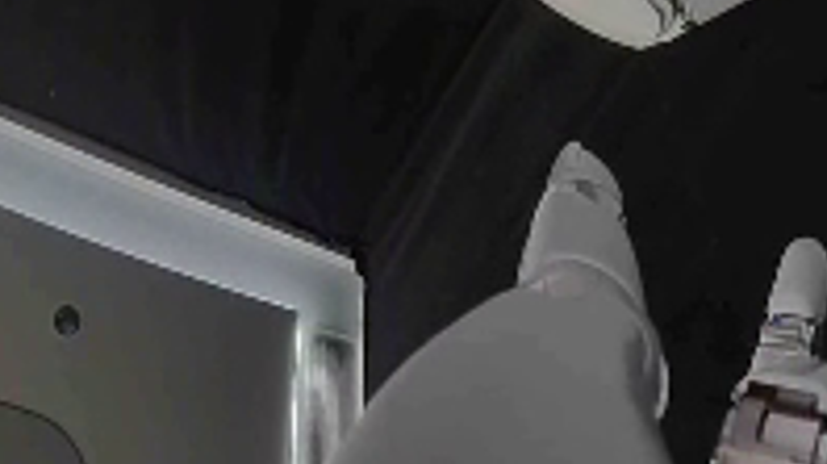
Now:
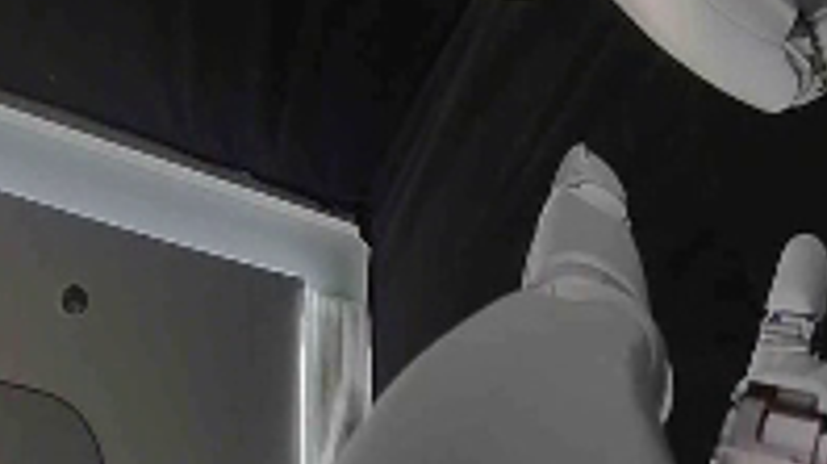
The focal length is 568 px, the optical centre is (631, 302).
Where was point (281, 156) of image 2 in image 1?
[279, 187]
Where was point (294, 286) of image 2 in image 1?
[288, 318]
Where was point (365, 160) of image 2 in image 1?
[363, 196]
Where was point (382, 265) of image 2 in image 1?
[377, 299]
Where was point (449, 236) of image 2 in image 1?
[446, 280]
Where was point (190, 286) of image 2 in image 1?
[183, 312]
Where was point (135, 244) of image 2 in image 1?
[129, 266]
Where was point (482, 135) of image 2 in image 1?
[482, 181]
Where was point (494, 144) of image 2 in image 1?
[495, 191]
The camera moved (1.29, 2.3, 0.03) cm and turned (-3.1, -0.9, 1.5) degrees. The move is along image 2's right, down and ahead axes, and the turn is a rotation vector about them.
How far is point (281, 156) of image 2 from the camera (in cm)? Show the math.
In image 1: (279, 187)
Lens distortion: too large to triangulate
Depth ≈ 149.9 cm
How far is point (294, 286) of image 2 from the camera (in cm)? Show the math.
In image 1: (288, 318)
Lens distortion: too large to triangulate
Depth ≈ 153.0 cm
